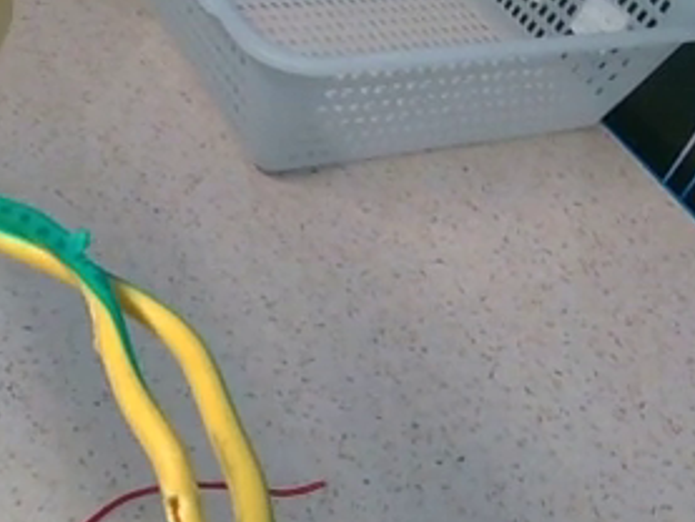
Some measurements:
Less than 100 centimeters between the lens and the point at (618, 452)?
Yes
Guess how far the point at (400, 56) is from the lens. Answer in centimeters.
51.8 centimeters
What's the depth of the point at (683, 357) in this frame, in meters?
0.572 meters
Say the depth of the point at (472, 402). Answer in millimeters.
502 millimeters
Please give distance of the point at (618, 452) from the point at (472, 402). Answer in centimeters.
7.6 centimeters
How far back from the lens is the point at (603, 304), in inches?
23.1 inches
